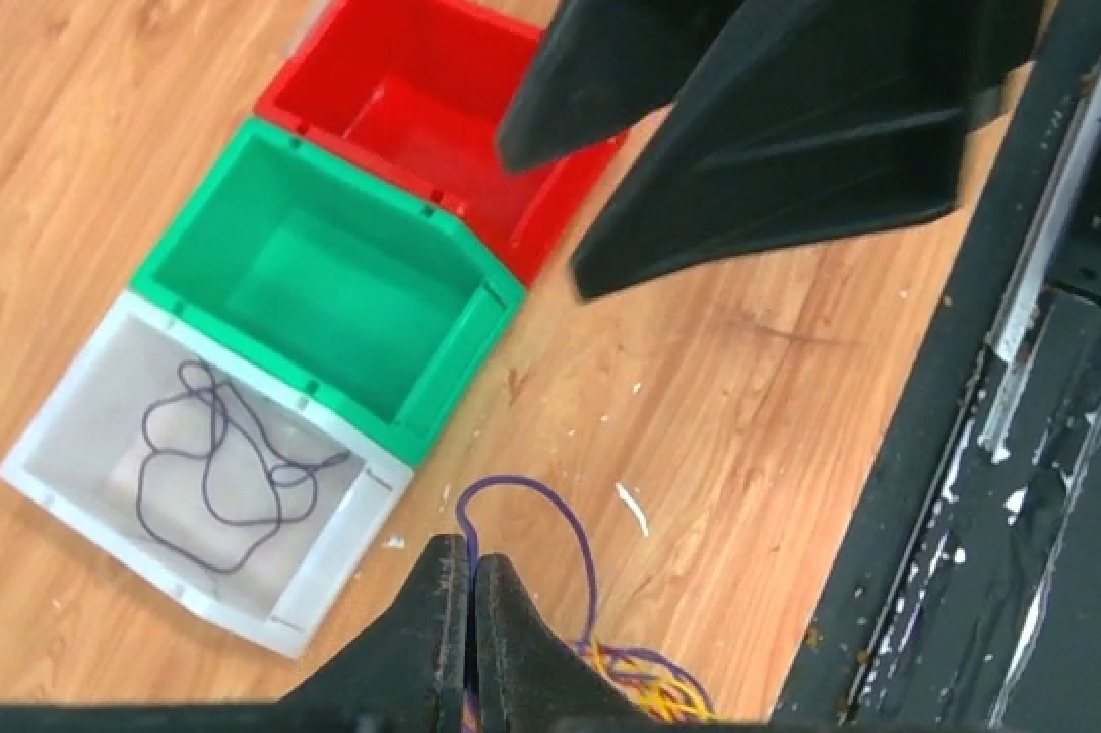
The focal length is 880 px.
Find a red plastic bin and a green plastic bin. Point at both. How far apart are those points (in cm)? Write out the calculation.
Red plastic bin: at (399, 80), depth: about 57.4 cm
Green plastic bin: at (338, 281), depth: about 54.5 cm
Difference across the image: about 14.2 cm
Depth difference = 57.4 - 54.5 = 2.9 cm
Distance = sqrt(difference across the image^2 + depth difference^2) = sqrt(14.2^2 + 2.9^2) = 14.5 cm
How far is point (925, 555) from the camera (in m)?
0.475
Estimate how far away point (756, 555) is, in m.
0.484
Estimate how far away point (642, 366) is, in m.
0.515
